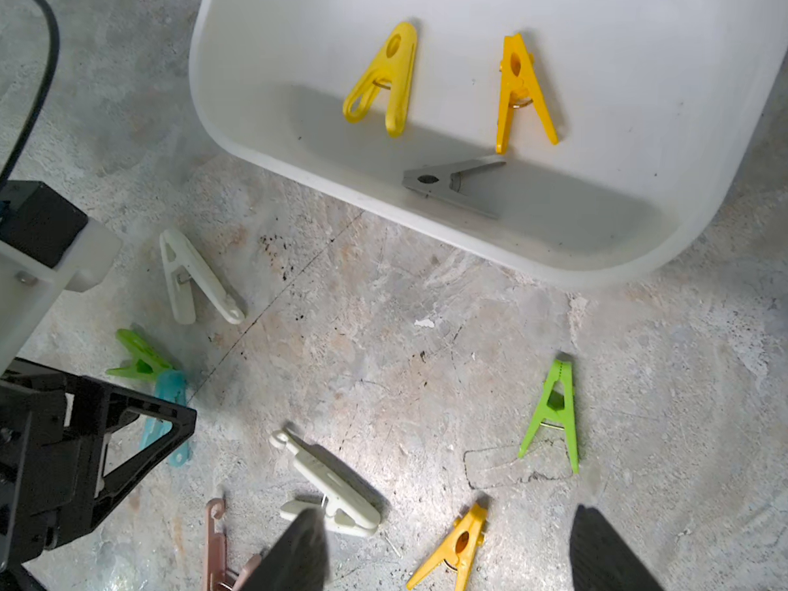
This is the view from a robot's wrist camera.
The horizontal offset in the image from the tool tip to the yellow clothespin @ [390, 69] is 2.9 cm to the left.
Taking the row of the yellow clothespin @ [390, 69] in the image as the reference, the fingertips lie below it.
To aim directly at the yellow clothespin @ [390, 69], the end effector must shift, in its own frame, up.
